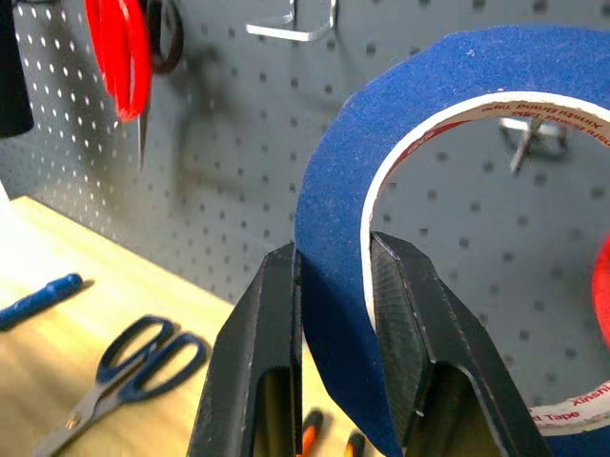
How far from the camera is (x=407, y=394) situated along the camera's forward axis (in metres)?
0.066

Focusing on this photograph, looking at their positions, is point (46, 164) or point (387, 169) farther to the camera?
point (46, 164)

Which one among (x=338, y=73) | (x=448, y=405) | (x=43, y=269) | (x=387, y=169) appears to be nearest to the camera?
(x=448, y=405)

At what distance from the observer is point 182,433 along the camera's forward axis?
28.5cm

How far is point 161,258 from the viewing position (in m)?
0.437

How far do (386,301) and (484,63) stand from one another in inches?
2.53

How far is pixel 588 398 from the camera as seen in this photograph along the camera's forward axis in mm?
95

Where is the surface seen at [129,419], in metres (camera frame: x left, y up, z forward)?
(0.135, -0.152, 0.296)

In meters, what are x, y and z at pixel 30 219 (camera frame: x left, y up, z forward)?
(0.395, 0.013, 0.548)

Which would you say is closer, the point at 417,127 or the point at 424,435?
the point at 424,435

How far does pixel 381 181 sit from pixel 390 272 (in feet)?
0.085

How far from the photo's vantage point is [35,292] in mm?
387

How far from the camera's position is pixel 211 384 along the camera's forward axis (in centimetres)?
6.0

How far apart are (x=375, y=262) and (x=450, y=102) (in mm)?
45

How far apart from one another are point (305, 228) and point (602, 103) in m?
0.077

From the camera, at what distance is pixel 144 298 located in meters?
0.409

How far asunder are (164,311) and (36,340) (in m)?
0.123

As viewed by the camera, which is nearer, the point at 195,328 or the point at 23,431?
the point at 23,431

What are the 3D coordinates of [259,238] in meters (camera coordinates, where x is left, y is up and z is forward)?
(0.033, -0.009, 0.319)

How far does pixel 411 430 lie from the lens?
6.5 centimetres

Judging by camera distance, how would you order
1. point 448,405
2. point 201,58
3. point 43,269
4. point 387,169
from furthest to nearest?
point 43,269 → point 201,58 → point 387,169 → point 448,405

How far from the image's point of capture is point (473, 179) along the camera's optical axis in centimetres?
20.4

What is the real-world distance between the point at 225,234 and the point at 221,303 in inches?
3.72
